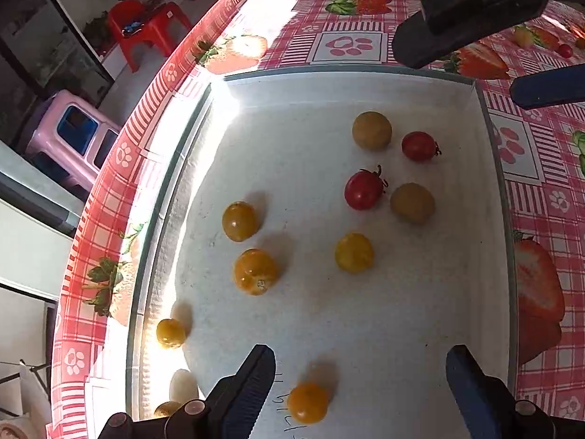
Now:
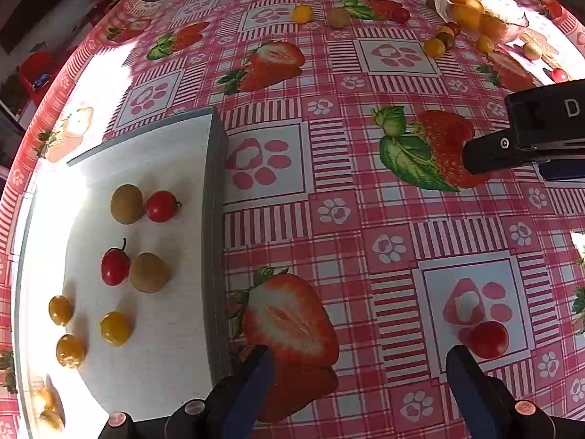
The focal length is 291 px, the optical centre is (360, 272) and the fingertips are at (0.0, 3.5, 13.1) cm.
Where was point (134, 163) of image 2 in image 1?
[363, 98]
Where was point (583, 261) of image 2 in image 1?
out of view
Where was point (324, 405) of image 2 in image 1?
[550, 356]
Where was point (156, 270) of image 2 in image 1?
[422, 204]
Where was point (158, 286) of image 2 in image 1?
[423, 221]
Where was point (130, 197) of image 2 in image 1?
[383, 126]
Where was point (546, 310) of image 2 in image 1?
out of view
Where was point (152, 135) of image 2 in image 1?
[392, 78]
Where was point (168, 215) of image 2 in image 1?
[426, 157]
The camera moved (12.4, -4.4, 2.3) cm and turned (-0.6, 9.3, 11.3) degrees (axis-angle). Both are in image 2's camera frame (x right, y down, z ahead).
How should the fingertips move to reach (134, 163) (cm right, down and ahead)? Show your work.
In image 1: (363, 98)
Lens distortion: too large to triangulate
Estimated depth ≈ 17.1 cm
Right of the camera ≈ -18.4 cm
Down from the camera ≈ -8.9 cm
From the fingertips = (right, down, depth) - fingertips = (-18.4, -8.9, 17.1) - (0.0, 3.5, 13.1) = (-18.4, -12.4, 4.0) cm
Would the fingertips close on that exact spot? no
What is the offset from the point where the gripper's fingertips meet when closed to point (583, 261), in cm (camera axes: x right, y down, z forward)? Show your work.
In image 1: out of view, so can't triangulate
Estimated depth ≈ 18.5 cm
Right of the camera ≈ 18.1 cm
Down from the camera ≈ -0.9 cm
From the fingertips = (right, down, depth) - fingertips = (18.1, -0.9, 18.5) - (0.0, 3.5, 13.1) = (18.1, -4.4, 5.4) cm
Would the fingertips close on that exact spot? no
